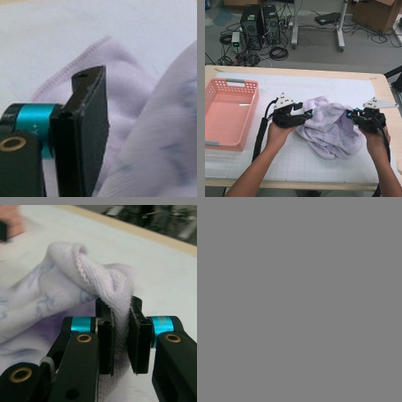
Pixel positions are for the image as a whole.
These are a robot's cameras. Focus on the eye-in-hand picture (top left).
Depth check: is the point at 72,103 in front of the point at 57,75 from the camera's point of view? yes
Compute the depth of the point at 174,85 in camera coordinates. Give it in cm. 14.4 cm
is the point at 76,137 nearer to camera compared to the point at 10,28 yes
What is the true 3D distance from the point at 174,85 to the point at 76,137 (cm)? 8.4 cm
